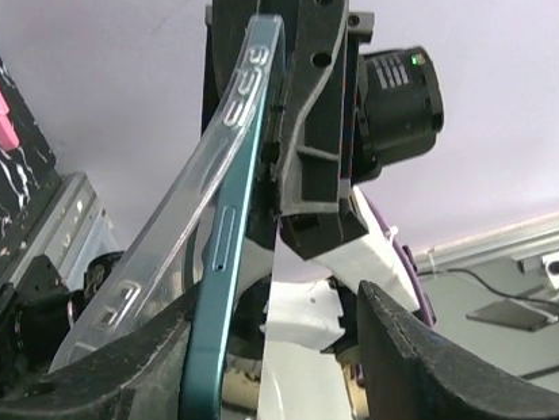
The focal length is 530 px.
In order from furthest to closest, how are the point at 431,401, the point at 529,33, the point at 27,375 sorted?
the point at 529,33 → the point at 27,375 → the point at 431,401

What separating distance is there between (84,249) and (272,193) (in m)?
0.577

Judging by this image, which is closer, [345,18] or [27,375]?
[345,18]

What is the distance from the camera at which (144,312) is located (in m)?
0.109

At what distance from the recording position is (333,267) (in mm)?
445

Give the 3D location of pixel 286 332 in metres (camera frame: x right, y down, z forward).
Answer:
(0.007, 0.125, 0.537)

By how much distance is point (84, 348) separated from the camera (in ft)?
0.345

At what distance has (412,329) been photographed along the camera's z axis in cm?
10.2

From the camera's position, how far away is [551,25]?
2.136 feet

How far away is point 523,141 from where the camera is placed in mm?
745

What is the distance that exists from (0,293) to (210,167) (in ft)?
1.441

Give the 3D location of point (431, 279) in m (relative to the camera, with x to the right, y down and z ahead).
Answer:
(0.240, 0.111, 0.830)

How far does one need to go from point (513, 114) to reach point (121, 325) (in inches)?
28.54

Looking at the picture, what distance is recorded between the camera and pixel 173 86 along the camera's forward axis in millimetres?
674

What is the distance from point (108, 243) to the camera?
2.504 feet

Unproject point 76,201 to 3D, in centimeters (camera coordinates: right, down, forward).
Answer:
(-26.6, -1.1, 70.2)

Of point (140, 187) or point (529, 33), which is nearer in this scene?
point (529, 33)

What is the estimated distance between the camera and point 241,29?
22.4 cm

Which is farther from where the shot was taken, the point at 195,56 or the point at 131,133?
the point at 131,133

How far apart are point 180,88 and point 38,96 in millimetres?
173

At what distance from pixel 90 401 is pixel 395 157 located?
31.1 cm

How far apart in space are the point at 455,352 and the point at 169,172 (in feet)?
2.240

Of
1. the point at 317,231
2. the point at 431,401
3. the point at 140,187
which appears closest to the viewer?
the point at 431,401
